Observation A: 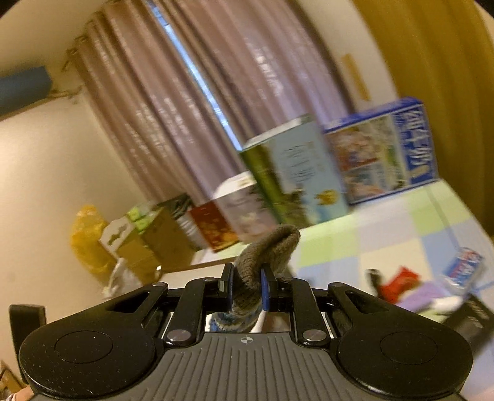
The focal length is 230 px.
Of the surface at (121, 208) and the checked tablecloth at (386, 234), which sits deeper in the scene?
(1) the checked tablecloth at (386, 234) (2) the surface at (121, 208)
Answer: (2)
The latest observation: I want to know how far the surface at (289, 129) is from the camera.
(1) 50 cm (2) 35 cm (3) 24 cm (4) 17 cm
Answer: (1)
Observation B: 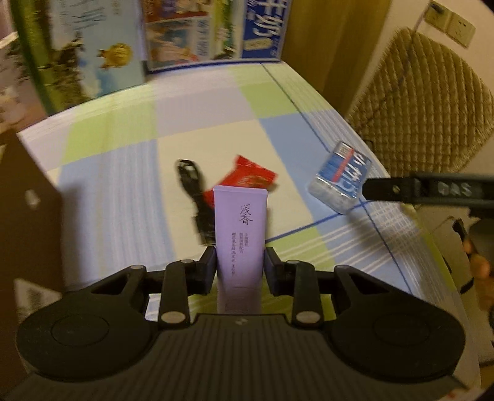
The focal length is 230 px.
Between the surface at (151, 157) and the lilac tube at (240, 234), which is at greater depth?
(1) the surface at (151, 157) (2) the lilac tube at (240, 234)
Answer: (1)
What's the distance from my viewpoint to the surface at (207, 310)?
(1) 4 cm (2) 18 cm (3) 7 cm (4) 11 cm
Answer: (2)
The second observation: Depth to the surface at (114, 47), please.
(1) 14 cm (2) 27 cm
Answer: (2)
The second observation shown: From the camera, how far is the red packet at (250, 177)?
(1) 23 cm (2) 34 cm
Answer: (1)
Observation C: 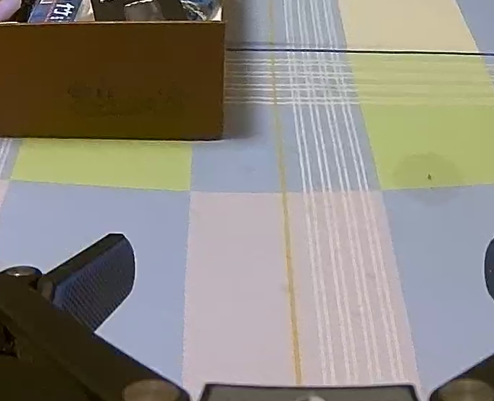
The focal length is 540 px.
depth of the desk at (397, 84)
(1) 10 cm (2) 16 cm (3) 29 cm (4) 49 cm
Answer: (4)
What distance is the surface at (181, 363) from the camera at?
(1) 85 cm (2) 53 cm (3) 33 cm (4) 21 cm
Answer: (3)
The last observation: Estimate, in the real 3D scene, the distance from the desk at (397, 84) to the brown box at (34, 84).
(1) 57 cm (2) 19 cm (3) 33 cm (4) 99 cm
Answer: (3)
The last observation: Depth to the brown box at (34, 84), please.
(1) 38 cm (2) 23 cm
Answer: (1)
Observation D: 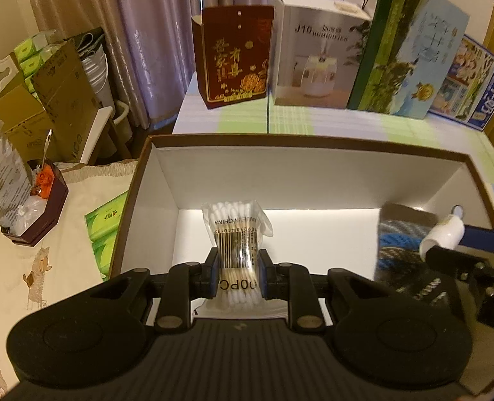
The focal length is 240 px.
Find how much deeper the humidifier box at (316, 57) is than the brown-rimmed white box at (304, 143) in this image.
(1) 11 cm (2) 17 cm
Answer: (1)
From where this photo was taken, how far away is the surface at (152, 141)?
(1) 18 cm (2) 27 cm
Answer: (1)
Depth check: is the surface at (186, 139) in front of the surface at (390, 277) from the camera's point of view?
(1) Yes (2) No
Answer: (1)
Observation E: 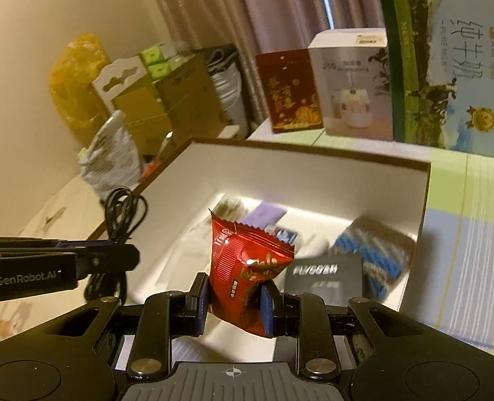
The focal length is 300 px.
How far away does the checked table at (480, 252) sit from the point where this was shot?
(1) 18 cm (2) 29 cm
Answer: (2)
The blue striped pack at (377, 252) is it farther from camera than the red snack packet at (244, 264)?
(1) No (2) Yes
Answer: (2)
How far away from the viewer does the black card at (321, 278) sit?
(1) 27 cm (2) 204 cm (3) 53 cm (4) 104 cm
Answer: (1)
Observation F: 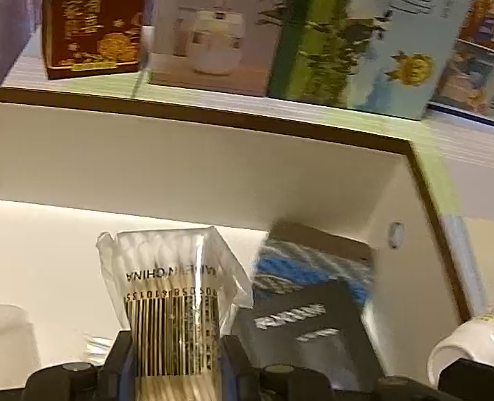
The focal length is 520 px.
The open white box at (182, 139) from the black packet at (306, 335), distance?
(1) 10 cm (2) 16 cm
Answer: (2)
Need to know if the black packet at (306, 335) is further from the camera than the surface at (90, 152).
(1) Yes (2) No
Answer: (2)
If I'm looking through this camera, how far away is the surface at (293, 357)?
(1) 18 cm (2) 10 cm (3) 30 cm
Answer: (3)
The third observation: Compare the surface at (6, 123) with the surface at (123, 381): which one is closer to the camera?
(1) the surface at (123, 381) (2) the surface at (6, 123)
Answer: (1)
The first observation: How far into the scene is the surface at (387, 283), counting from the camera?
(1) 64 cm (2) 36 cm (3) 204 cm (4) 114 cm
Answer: (2)
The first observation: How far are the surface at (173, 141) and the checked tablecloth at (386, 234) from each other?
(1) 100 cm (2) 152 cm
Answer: (2)
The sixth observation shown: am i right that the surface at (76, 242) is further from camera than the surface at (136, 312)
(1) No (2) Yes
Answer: (2)
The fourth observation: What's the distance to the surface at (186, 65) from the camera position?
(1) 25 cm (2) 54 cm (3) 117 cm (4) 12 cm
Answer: (3)
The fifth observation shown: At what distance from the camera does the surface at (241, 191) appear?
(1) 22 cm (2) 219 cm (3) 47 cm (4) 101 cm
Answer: (3)
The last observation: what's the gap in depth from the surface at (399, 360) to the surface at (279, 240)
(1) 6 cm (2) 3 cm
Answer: (1)
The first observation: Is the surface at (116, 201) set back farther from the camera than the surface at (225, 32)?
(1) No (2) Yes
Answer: (2)
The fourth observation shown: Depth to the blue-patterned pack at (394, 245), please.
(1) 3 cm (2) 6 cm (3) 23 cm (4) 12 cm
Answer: (3)
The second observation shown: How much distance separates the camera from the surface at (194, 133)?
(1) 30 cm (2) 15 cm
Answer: (1)
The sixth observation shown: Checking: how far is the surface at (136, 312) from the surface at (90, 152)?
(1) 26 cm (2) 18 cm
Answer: (1)
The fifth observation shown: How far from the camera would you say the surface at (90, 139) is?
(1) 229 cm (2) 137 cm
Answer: (2)
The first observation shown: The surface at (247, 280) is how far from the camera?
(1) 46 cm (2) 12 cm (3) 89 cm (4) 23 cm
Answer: (2)
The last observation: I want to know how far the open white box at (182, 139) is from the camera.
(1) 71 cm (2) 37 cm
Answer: (2)
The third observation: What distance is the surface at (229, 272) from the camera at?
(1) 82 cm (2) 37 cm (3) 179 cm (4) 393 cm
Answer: (2)
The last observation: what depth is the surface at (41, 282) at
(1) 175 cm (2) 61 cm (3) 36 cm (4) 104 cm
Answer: (3)
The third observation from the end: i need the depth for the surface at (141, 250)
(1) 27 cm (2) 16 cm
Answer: (2)
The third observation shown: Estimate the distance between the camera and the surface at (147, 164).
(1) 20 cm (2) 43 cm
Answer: (2)
